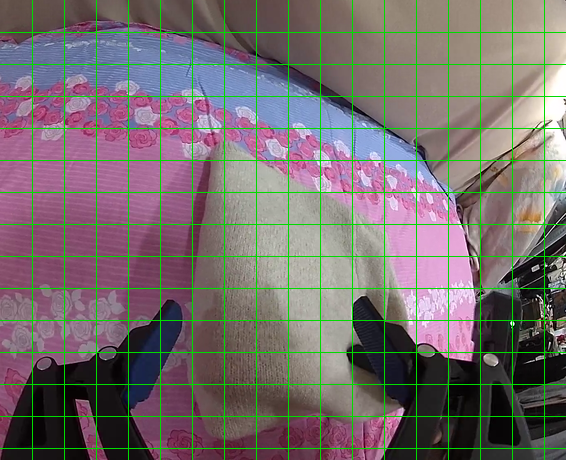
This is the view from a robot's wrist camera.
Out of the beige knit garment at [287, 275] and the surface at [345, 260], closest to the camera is the beige knit garment at [287, 275].
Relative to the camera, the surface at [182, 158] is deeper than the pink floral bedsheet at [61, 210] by 10.2 centimeters.
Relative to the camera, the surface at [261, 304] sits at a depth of 17.7 centimeters.
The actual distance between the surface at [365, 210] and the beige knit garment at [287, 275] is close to 25.5 centimeters.
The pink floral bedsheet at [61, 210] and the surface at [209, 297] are 16.6 centimeters apart.
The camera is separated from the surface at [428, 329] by 38.3 centimeters.
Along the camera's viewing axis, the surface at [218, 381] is 14.1 centimeters out.
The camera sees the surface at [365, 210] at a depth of 40.7 centimeters.
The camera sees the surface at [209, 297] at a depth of 17.0 centimeters.
